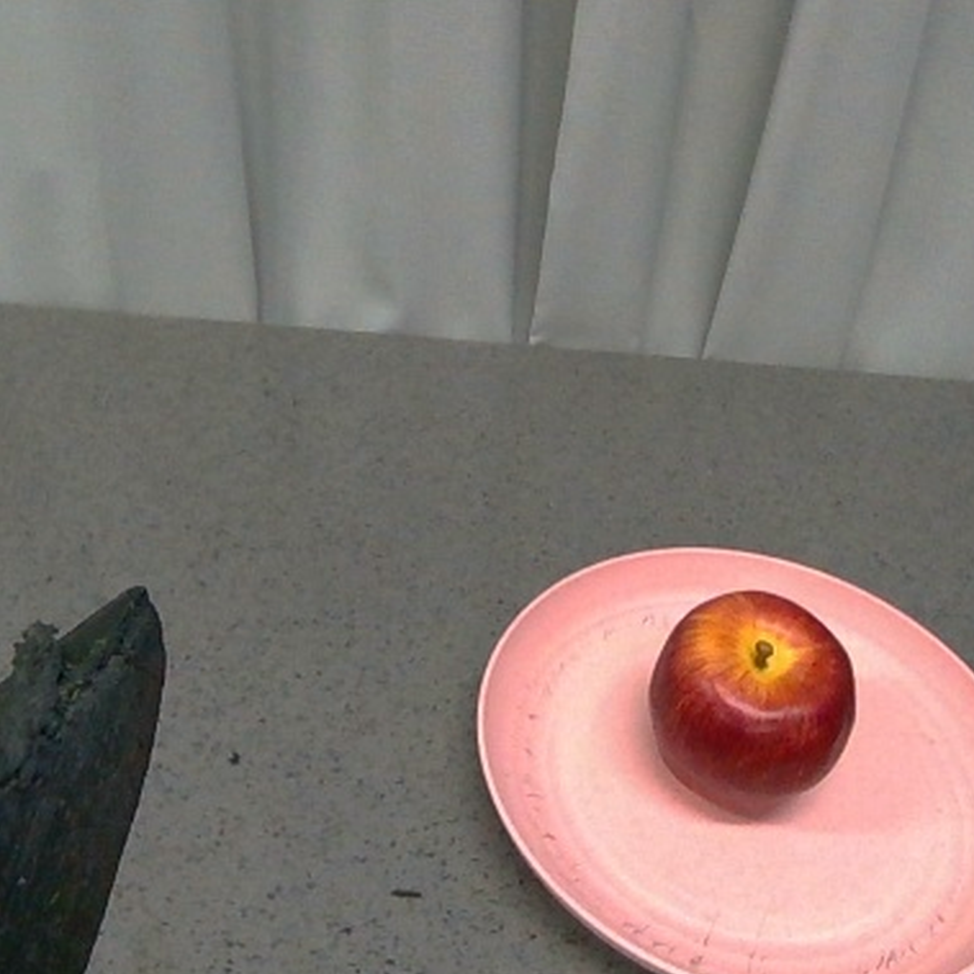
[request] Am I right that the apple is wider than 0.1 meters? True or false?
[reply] false
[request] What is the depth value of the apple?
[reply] 0.387 meters
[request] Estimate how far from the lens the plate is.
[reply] 0.383 meters
